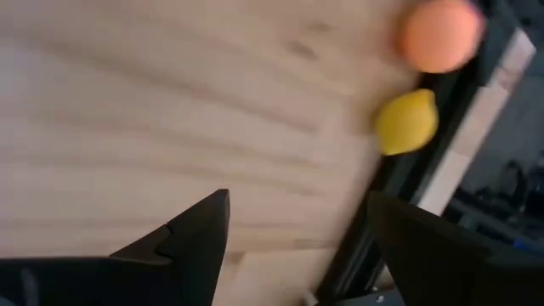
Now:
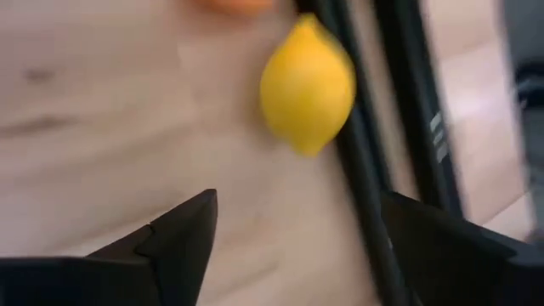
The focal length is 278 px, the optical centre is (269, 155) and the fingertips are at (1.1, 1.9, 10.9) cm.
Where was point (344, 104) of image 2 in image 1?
[420, 142]
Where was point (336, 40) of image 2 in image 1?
[437, 110]
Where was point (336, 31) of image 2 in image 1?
[437, 106]
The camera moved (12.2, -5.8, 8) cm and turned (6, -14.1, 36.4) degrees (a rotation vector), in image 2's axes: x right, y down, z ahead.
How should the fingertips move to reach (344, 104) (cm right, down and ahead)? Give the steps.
Same point in image 1: (420, 142)
Lens distortion: small
Without the rotation = (420, 142) rotated by (-6, 14.1, -36.4) degrees = (479, 46)
Shift in x = 479 - 344 = 135 px
Pixels from centre = 479 - 269 = 210 px
Depth = (focal length * move right - pixels from centre * move ahead) / shift = (278 * 12.2 - 210 * 8) / 135 = (3391.6 - 1680) / 135 = 1711.6 / 135 = 12.7 cm
Right of the camera = (x - centre x) * depth / focal length = (344 - 269) * 12.7 / 278 = 3.4 cm
Down from the camera = (y - centre y) * depth / focal length = (104 - 155) * 12.7 / 278 = -2.3 cm
Offset = (right, down, depth) - fingertips = (3.4, -2.3, 12.7) - (1.1, 1.9, 10.9) = (2.3, -4.2, 1.8) cm
Between the fingers? no
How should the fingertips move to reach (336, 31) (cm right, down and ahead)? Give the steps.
Same point in image 1: (437, 106)
Lens distortion: small
Without the rotation = (437, 106) rotated by (-6, 14.1, -36.4) degrees = (468, 3)
Shift in x = 468 - 336 = 132 px
Pixels from centre = 468 - 269 = 199 px
Depth = (focal length * move right - pixels from centre * move ahead) / shift = (278 * 12.2 - 199 * 8) / 132 = (3391.6 - 1592) / 132 = 1799.6 / 132 = 13.6 cm
Right of the camera = (x - centre x) * depth / focal length = (336 - 269) * 13.6 / 278 = 3.3 cm
Down from the camera = (y - centre y) * depth / focal length = (31 - 155) * 13.6 / 278 = -6.1 cm
Offset = (right, down, depth) - fingertips = (3.3, -6.1, 13.6) - (1.1, 1.9, 10.9) = (2.2, -8.0, 2.7) cm
Between the fingers? no
